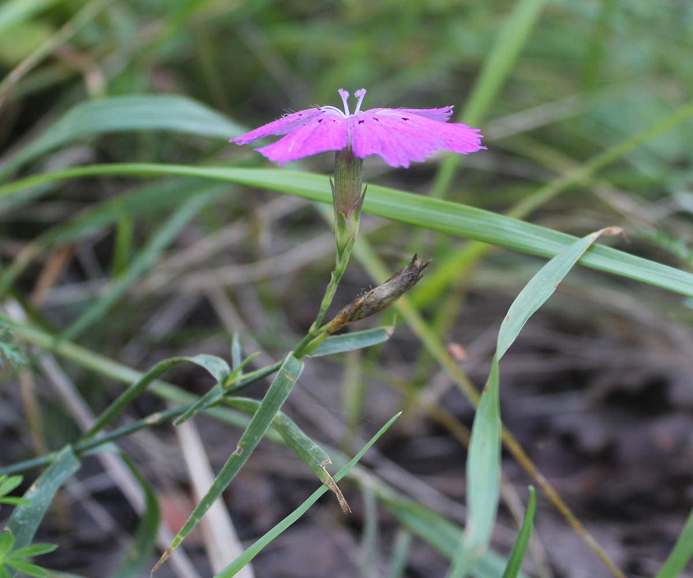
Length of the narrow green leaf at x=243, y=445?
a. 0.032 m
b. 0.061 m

a.

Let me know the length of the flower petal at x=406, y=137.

0.016 m

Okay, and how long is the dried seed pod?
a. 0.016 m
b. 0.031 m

a.

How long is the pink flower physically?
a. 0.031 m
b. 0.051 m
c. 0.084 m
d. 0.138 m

a.

